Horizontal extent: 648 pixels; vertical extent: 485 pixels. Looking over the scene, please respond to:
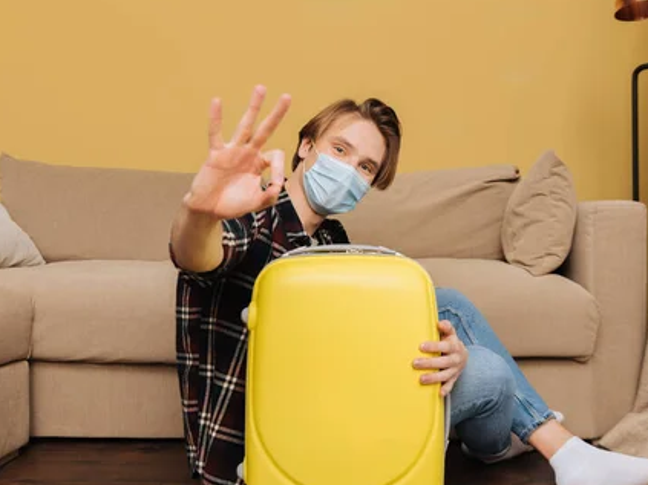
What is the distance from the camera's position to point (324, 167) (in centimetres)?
126

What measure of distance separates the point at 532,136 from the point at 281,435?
2010 mm

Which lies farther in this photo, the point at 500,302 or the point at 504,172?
the point at 504,172

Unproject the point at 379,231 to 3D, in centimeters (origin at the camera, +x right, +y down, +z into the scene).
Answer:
(17, -3, 222)

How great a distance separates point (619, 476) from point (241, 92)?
6.19 feet

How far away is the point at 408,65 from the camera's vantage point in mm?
2705

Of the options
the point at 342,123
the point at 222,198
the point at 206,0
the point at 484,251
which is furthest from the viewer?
the point at 206,0

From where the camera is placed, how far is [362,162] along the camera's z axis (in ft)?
4.27

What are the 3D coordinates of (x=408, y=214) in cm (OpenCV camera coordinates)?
(27, -9, 224)

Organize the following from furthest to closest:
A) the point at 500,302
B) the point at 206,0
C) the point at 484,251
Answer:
the point at 206,0
the point at 484,251
the point at 500,302

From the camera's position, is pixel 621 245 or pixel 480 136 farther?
pixel 480 136

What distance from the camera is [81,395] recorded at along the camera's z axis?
1733mm

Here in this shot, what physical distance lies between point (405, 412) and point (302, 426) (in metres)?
0.15

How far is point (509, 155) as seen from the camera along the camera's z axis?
8.93 feet

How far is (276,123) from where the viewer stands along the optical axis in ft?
3.12

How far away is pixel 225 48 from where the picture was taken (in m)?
2.69

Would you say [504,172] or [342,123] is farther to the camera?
[504,172]

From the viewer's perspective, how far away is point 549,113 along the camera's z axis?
2713 millimetres

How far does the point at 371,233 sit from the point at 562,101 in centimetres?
104

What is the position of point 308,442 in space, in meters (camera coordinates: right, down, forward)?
(-0.02, 0.30, 1.03)

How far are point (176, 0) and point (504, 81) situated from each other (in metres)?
1.29

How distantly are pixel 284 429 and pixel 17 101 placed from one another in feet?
7.10

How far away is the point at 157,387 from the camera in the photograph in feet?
5.71
